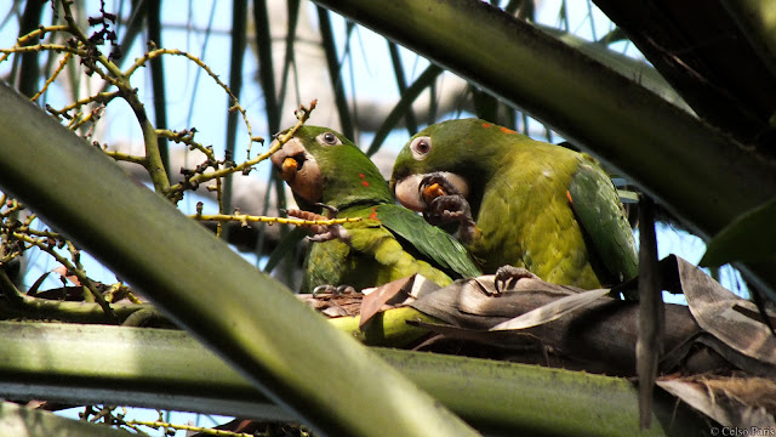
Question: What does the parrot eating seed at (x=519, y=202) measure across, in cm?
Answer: ~10.2 cm

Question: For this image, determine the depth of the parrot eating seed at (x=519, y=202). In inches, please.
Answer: ~35.7 in

